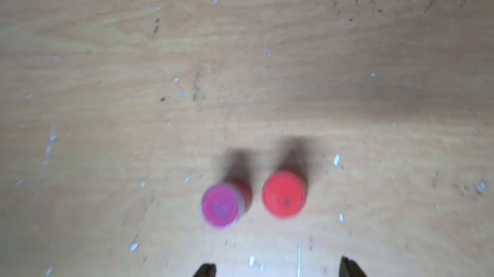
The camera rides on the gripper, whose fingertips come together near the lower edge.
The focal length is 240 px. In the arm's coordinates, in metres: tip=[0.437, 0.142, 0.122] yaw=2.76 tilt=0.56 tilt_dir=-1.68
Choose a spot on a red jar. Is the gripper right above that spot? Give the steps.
Red jar: at (283, 195)
Spot straight below the gripper: (294, 213)
Error right in the picture ≈ -0.005 m
Error up in the picture ≈ 0.018 m
Picture right, in the arm's axes = (cos(yaw), sin(yaw)) = (cos(2.76), sin(2.76)) = (-0.928, 0.372)
Picture up, in the arm's axes = (-sin(yaw), cos(yaw)) = (-0.372, -0.928)
Move = error right · picture right + error up · picture up = -0.005 · (-0.928, 0.372) + 0.018 · (-0.372, -0.928) = (-0.002, -0.019) m
New position = tip + move = (0.437, 0.142) + (-0.002, -0.019) = (0.435, 0.123) m
Distance to move = √((-0.002)² + (-0.019)²) = 0.019 m
Lined up (within 0.02 m)? 0.019 < 0.02, so yes
